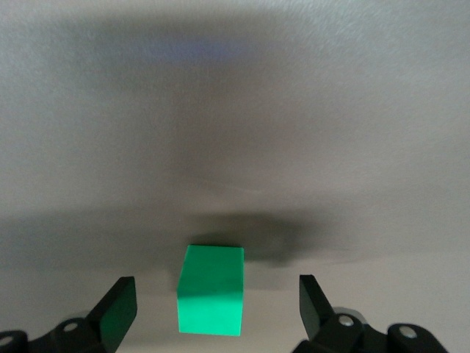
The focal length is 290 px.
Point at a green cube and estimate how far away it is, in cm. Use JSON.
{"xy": [211, 279], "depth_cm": 15.5}
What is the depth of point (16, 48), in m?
0.130
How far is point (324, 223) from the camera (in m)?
0.168
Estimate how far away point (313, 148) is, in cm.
14.8
